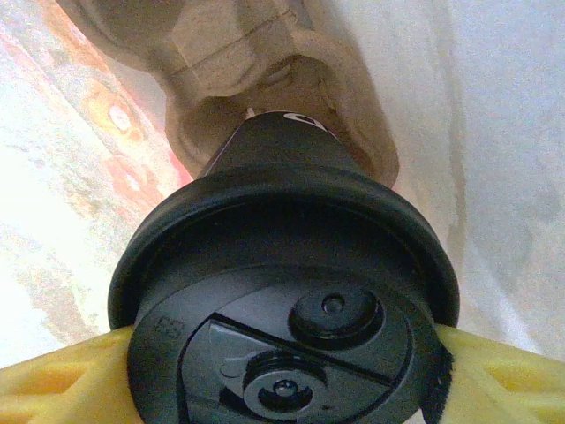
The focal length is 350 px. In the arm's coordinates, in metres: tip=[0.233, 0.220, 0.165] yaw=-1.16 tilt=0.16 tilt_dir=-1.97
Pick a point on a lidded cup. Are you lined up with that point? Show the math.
Lidded cup: at (282, 336)
Going straight down, the gripper lands at: (283, 344)
Gap right in the image: about -0.001 m
Gap up in the image: about 0.017 m
Image right, in the arm's axes = (cos(yaw), sin(yaw)) = (cos(-1.16), sin(-1.16)) = (0.399, -0.917)
Image up, in the arm's axes = (-sin(yaw), cos(yaw)) = (0.917, 0.399)
Move = gap right * image right + gap up * image up = -0.001 * (0.399, -0.917) + 0.017 * (0.917, 0.399) = (0.015, 0.008) m
Goal = tip + move = (0.233, 0.220) + (0.015, 0.008) = (0.248, 0.228) m
Length of the move = sqrt(0.015^2 + 0.008^2) = 0.017 m
Lined up (within 0.02 m)? 0.017 < 0.02, so yes
